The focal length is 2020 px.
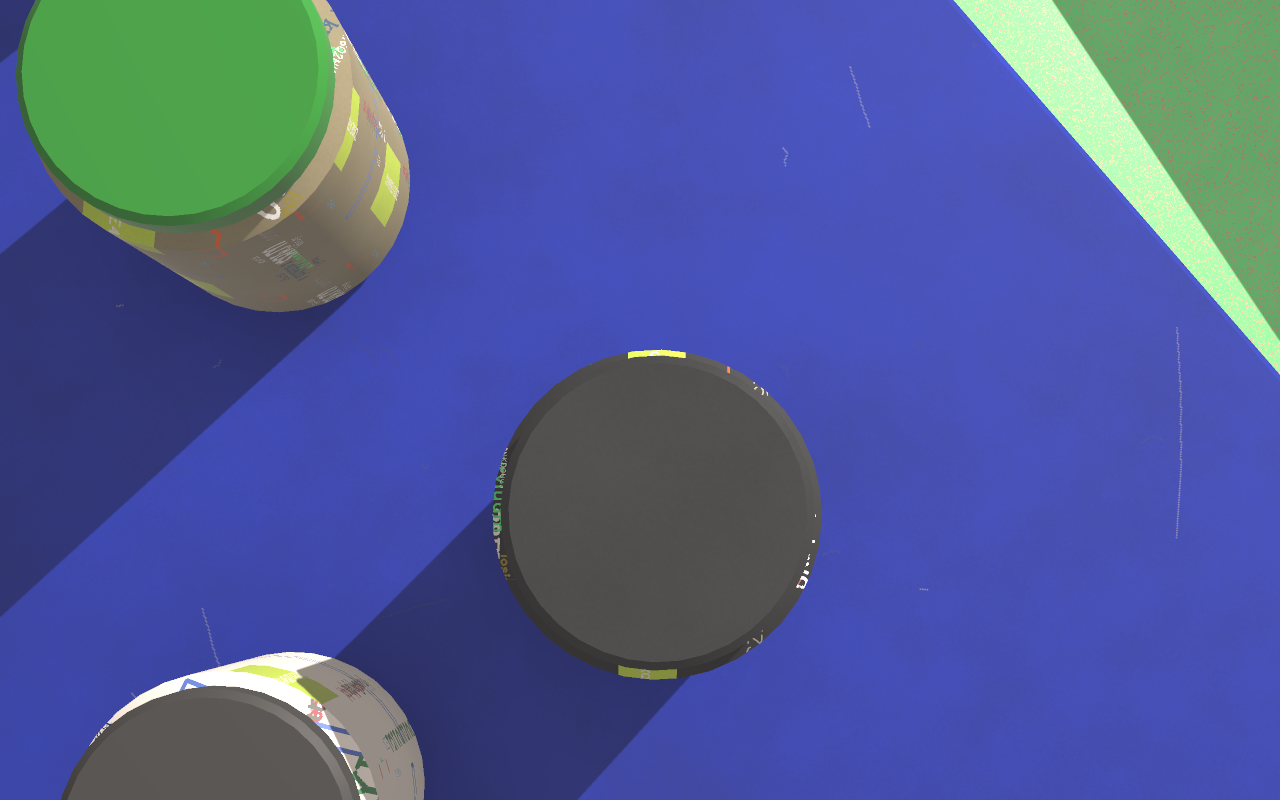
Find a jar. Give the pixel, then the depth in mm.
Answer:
(219, 140), 473 mm

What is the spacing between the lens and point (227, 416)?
24.33 inches

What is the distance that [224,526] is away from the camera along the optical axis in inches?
24.23

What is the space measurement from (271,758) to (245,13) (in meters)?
0.177

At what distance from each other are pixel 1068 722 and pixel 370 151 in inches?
10.61

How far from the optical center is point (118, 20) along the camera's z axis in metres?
0.475

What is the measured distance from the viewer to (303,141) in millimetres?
474

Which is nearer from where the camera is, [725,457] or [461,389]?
[725,457]

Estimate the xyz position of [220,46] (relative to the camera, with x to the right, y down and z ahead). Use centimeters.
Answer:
(-9.8, -8.3, 47.5)

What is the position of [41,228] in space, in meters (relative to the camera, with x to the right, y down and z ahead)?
(-0.184, -0.053, 0.622)

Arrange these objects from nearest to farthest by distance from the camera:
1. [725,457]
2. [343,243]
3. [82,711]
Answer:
[725,457] → [343,243] → [82,711]

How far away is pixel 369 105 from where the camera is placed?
527mm

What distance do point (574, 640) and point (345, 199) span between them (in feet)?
0.453

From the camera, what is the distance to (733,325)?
0.620m

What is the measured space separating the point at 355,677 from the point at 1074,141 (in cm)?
27.2

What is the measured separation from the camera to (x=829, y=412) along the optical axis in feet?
2.027

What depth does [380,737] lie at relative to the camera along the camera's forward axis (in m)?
0.543

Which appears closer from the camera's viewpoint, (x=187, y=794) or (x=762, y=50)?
(x=187, y=794)
